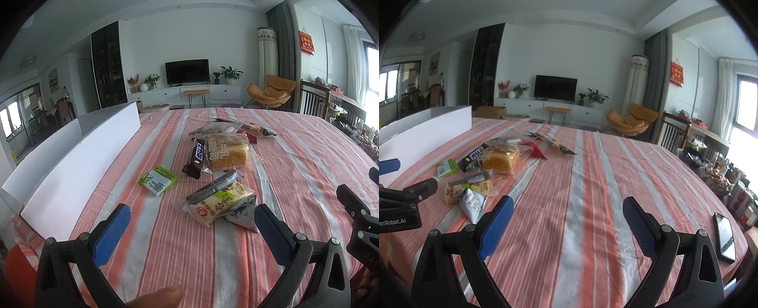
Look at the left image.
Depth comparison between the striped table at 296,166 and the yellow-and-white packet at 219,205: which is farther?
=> The striped table
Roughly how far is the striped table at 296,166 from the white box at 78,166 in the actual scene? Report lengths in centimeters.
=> Approx. 46.9 cm
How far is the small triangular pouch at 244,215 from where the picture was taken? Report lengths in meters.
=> Approx. 0.173 m
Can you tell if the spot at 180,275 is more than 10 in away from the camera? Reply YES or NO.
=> NO
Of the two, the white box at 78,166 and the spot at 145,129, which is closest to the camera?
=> The white box at 78,166
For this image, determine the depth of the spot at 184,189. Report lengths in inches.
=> Approx. 10.4 in
